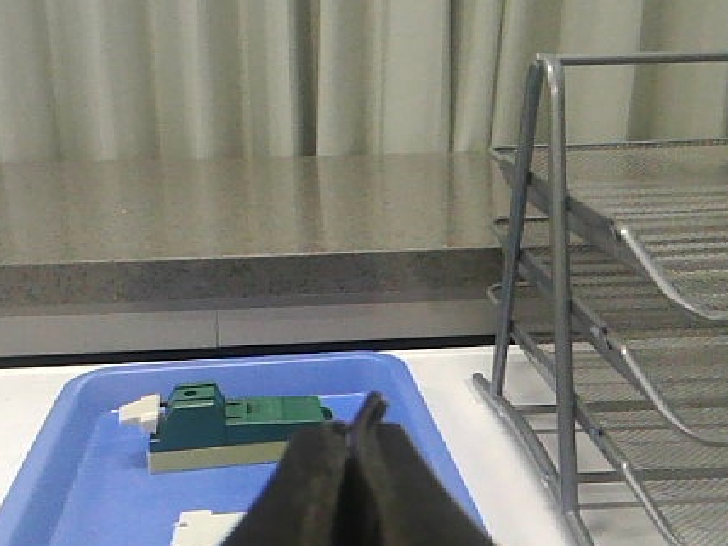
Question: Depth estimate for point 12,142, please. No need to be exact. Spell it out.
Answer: One hundred eighteen centimetres

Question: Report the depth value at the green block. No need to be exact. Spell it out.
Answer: Fifty-five centimetres

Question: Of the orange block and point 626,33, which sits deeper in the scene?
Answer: No orange block in view

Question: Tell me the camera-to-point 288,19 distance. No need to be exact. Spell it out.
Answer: One hundred fourteen centimetres

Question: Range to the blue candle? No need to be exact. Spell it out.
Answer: Not found

